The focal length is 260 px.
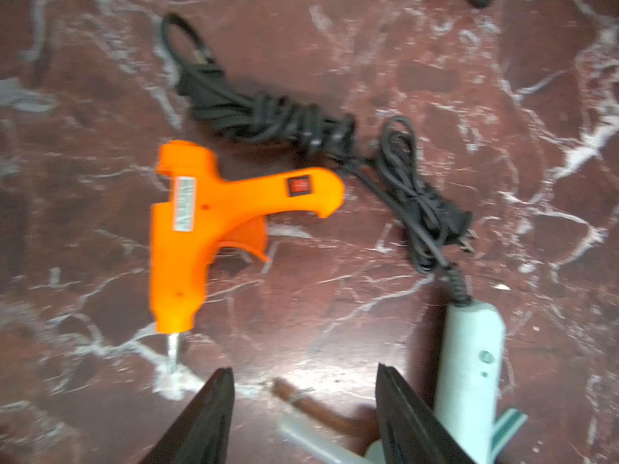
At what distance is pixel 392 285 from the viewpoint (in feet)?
0.63

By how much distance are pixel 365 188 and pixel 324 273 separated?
0.211 feet

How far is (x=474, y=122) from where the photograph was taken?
20.5 cm

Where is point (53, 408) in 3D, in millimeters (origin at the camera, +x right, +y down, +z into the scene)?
(-153, 99, 153)

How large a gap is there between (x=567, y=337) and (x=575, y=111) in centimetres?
18.0

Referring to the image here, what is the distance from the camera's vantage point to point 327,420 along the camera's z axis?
0.18 metres

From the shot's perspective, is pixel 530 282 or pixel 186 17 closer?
pixel 186 17

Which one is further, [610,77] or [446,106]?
[610,77]

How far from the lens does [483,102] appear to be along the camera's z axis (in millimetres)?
206

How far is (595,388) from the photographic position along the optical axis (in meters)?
0.23

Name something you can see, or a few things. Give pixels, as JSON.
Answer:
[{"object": "black cord", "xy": [267, 112]}]

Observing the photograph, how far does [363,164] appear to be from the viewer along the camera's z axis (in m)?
0.18

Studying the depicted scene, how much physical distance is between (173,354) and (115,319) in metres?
0.04

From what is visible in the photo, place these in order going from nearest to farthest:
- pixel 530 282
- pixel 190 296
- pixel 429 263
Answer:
pixel 190 296
pixel 429 263
pixel 530 282

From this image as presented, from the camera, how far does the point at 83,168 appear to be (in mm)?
154

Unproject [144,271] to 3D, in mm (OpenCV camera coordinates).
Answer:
(-104, 23, 162)

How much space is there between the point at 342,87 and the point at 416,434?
0.19m

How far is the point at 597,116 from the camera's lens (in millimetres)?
228
